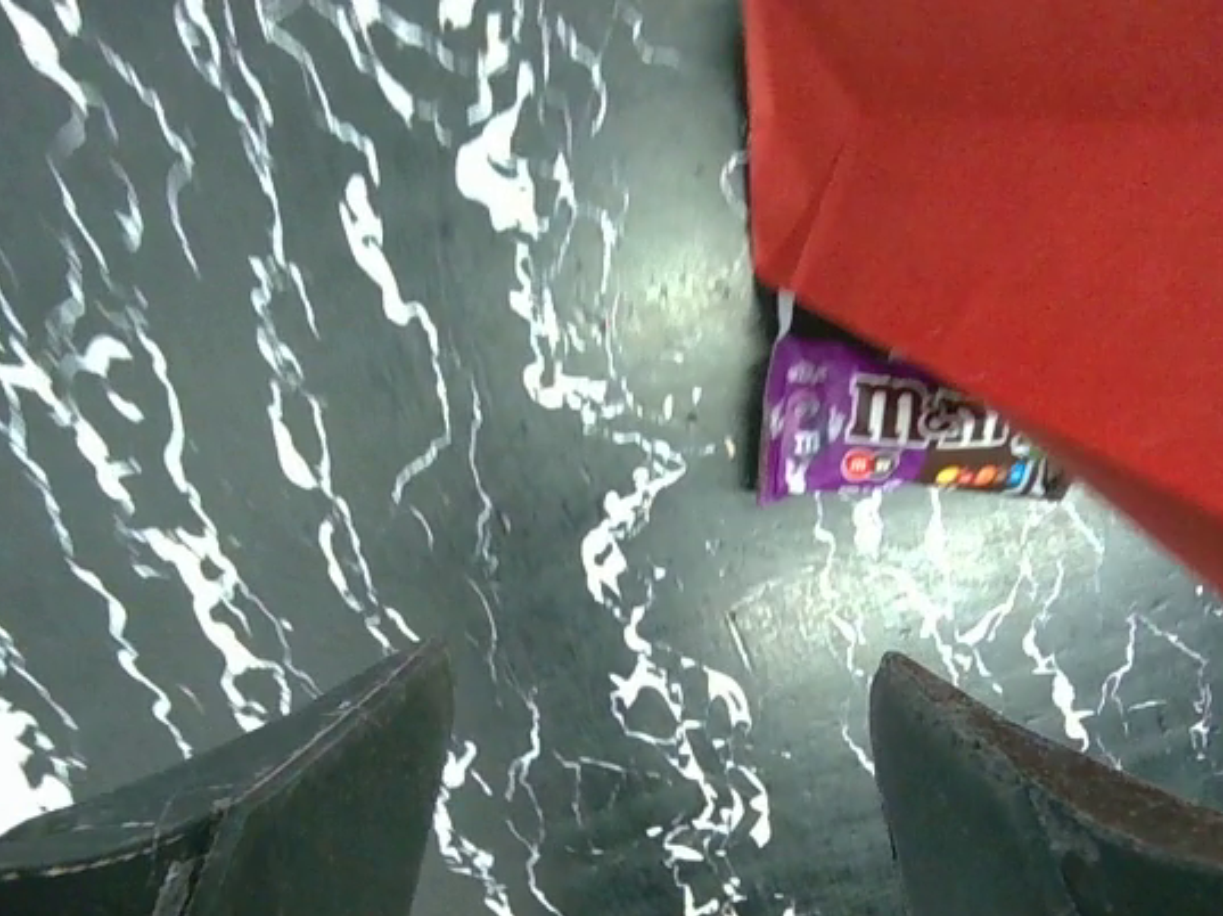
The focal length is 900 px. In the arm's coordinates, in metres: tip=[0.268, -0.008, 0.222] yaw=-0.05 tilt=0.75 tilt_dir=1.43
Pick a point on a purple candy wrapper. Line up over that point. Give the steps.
Purple candy wrapper: pixel (852, 415)
Where the gripper would land: (624, 536)
Error right in the image ≈ 0.082 m
Error up in the image ≈ 0.046 m
Image right, in the arm's axes = (cos(yaw), sin(yaw)) = (cos(-0.05), sin(-0.05)) = (0.999, -0.050)
Image up, in the arm's axes = (-sin(yaw), cos(yaw)) = (0.050, 0.999)
Move = error right × image right + error up × image up = 0.082 × (0.999, -0.050) + 0.046 × (0.050, 0.999) = (0.084, 0.042) m
Target = tip + move = (0.268, -0.008) + (0.084, 0.042) = (0.352, 0.034) m
Length of the move = √(0.084² + 0.042²) = 0.094 m
Already lined up (within 0.02 m)? 0.094 ≥ 0.02, so no
